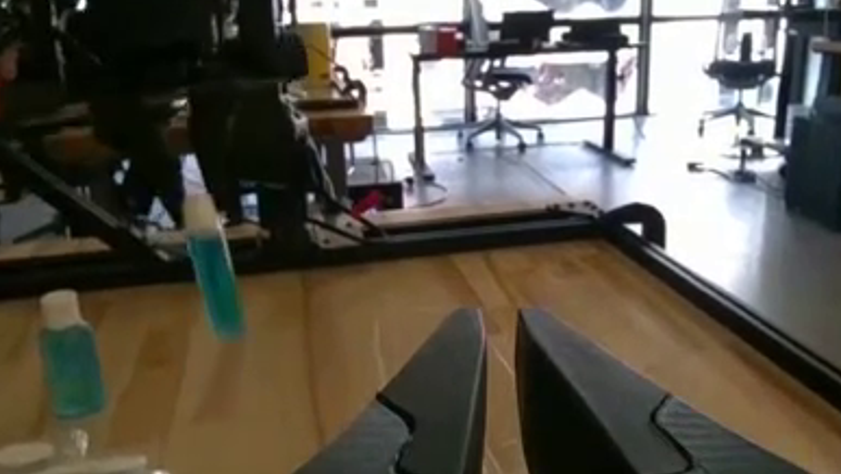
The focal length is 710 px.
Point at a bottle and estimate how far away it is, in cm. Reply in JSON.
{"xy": [209, 251], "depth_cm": 44.5}
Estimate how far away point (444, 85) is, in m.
4.25
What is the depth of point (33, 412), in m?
0.51
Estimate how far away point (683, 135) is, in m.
4.68
